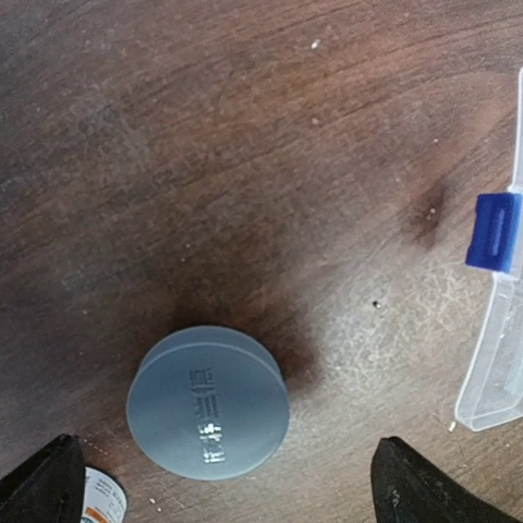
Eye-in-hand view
(1) If the robot grabbed the grey cap at x=207, y=405 when it meant to grab the lid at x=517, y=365, did it err to the left or right?
Solution: left
(2) A tight bounding box around the grey cap at x=207, y=405 must grow to also include the lid. Which side edge has to be pushed outward, the left or right one?
Solution: right
